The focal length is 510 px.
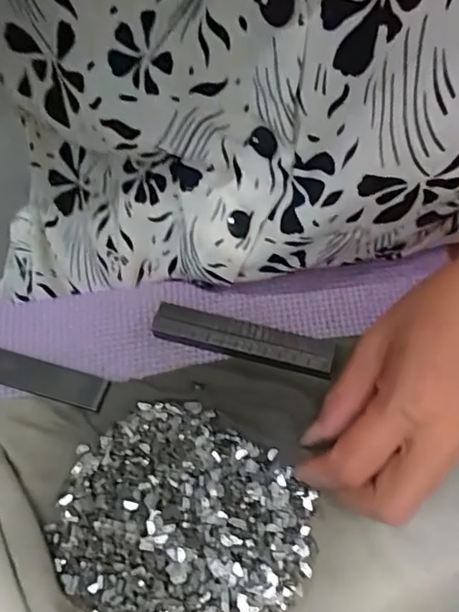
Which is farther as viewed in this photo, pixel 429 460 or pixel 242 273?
pixel 242 273

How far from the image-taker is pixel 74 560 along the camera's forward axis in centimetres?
22.4

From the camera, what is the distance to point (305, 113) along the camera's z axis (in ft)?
0.683

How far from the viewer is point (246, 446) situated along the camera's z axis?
25.2 cm

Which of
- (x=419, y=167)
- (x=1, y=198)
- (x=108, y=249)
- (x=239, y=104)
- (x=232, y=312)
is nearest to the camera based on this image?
(x=419, y=167)

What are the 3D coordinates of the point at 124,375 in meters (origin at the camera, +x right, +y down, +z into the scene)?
(-0.056, 0.040, 0.278)

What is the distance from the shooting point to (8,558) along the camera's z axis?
8.49 inches

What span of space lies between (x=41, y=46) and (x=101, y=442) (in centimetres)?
17.1

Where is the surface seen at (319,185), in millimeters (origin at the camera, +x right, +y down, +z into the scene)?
(39, -46, 228)

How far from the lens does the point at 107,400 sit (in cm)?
26.9

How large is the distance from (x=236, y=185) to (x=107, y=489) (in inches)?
6.18

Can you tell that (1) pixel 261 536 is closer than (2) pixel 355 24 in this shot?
No

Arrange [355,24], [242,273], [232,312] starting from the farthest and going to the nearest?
[232,312] → [242,273] → [355,24]

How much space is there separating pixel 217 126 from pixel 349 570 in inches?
8.12

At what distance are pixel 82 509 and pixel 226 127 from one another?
183 mm

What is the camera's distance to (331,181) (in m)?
0.223

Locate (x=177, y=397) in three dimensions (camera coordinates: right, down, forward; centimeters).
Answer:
(-2.7, 5.0, 26.9)

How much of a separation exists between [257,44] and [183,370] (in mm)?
147

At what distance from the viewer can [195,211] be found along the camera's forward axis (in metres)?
0.266

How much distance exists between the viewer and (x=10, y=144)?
50.87 inches

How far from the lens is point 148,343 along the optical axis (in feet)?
0.951

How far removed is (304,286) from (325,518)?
5.38 inches

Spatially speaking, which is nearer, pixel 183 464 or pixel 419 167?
pixel 419 167
